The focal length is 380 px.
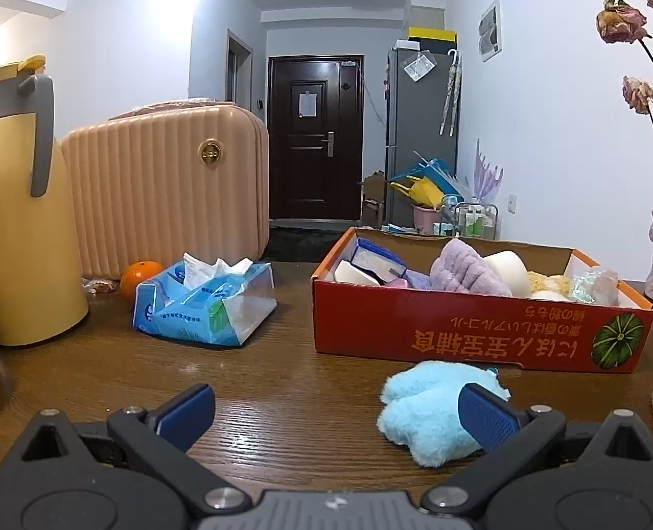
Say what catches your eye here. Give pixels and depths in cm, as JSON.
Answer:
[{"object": "red cardboard box", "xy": [478, 330], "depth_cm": 30.1}, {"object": "wooden tabletop", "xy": [289, 376], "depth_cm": 30.5}, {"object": "fluffy light-blue plush toy", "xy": [429, 419], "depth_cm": 20.9}]

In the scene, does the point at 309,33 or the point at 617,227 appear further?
the point at 309,33

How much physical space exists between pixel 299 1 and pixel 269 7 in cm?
41.3

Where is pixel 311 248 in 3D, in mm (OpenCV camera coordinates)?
(-51, -55, 1300)

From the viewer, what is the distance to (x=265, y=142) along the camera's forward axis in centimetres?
53.1

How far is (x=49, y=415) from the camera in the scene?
7.6cm

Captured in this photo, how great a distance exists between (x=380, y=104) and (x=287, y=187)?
1575 mm

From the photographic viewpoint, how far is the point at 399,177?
2819 millimetres

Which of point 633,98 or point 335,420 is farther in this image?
point 633,98

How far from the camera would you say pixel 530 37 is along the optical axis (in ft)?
4.443

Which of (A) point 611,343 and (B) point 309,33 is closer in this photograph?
(A) point 611,343

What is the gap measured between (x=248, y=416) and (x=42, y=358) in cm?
24.3

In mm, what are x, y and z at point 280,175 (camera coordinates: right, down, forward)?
(-585, -1149, 4785)

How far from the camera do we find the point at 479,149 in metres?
2.275

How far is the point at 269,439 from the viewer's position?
0.764 ft

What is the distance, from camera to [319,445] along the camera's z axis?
229mm

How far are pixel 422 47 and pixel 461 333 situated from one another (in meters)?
3.112

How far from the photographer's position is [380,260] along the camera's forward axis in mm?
370
